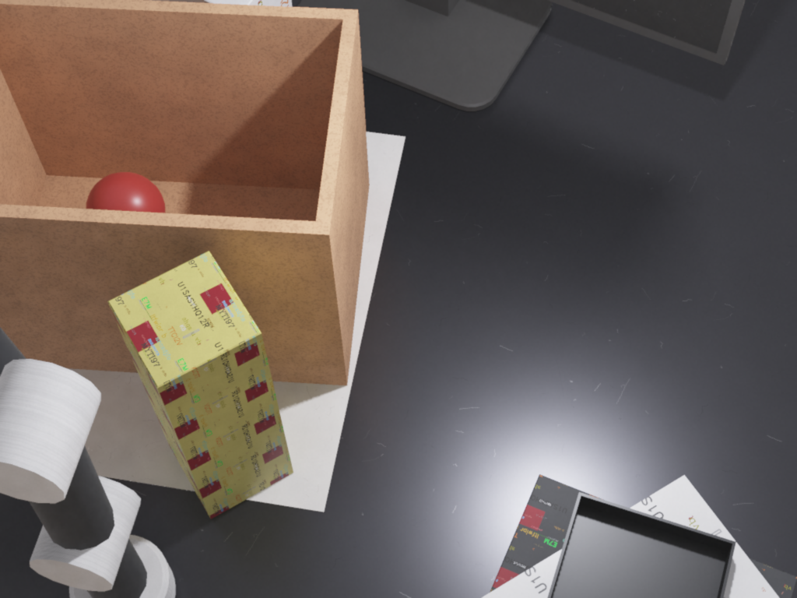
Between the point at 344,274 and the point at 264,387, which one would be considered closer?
the point at 264,387

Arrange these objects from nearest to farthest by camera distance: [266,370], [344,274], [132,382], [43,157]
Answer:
1. [266,370]
2. [344,274]
3. [132,382]
4. [43,157]

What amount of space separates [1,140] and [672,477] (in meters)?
0.597

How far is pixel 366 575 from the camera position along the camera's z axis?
937mm

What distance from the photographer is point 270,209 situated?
3.621ft

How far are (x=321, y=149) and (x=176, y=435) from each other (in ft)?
1.072

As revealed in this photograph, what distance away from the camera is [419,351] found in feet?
3.388

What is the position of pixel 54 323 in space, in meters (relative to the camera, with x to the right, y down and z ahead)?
(-0.264, 0.019, 0.965)

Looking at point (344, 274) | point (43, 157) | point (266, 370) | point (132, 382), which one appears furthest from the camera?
point (43, 157)

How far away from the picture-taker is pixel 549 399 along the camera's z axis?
39.70 inches

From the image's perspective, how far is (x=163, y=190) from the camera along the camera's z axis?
3.664 feet

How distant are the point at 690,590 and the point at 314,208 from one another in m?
0.459

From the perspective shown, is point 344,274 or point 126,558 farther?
point 344,274

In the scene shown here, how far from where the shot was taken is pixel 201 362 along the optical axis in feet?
2.550

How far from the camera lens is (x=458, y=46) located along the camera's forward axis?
3.897 ft

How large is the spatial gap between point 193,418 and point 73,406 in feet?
0.525

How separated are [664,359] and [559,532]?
0.635 ft

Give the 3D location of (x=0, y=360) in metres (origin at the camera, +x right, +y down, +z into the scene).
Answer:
(-0.224, 0.034, 0.708)

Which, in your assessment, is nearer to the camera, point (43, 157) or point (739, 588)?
point (739, 588)

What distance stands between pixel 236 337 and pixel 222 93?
29.6 cm

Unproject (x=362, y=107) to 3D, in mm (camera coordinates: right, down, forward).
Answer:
(-29, -154, 1008)

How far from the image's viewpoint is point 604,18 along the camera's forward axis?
3.584ft

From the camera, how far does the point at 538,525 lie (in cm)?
91.3
